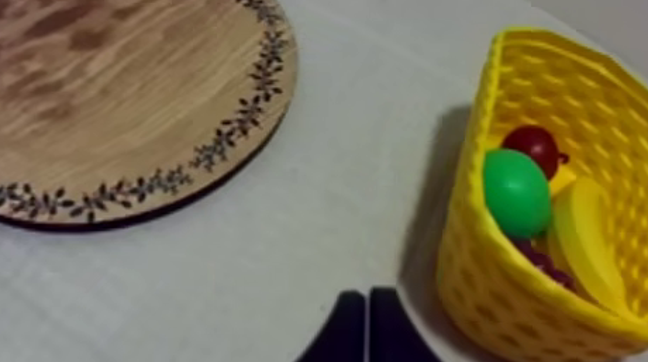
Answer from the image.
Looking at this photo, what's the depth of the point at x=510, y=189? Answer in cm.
Roughly 32.3 cm from the viewpoint.
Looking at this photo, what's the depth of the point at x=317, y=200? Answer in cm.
Roughly 34.8 cm from the viewpoint.
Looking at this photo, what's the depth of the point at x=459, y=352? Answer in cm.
Roughly 30.9 cm from the viewpoint.
